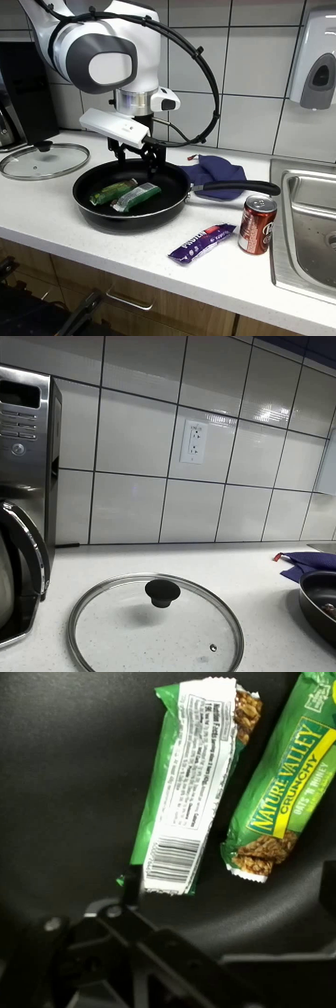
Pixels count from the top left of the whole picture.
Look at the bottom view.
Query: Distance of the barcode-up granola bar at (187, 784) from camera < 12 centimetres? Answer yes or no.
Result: No.
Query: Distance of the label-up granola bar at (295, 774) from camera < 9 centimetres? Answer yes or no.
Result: No.
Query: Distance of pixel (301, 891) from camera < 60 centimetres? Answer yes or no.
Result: Yes.
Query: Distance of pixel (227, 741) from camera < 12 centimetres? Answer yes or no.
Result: No.
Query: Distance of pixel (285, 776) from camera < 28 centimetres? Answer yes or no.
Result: Yes.
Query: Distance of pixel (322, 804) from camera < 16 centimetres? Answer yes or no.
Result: No.
